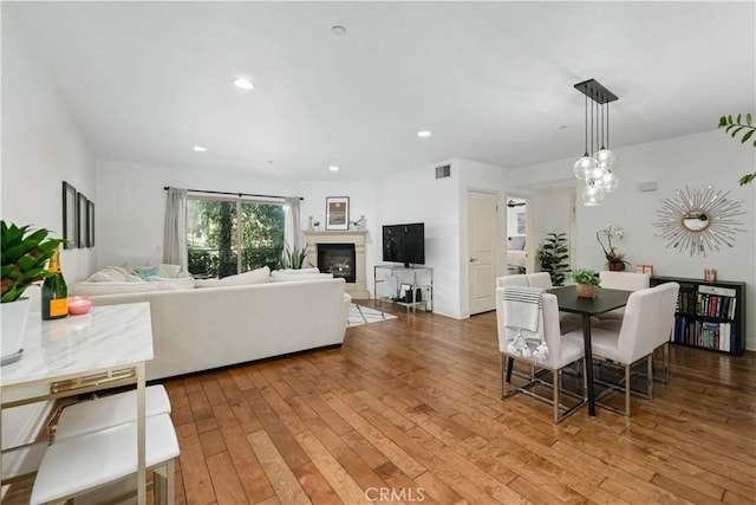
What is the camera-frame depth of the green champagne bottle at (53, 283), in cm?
155.5
